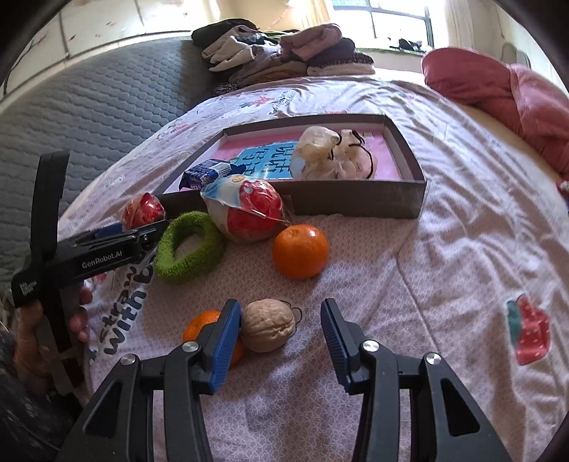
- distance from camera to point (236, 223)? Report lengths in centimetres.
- Its depth is about 15cm.
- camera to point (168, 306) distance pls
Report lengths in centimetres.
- That's 16cm.
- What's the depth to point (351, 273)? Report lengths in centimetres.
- The camera is 14cm from point (351, 273).
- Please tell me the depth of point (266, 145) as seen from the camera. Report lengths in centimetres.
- 33cm.
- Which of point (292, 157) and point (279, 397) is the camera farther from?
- I think point (292, 157).
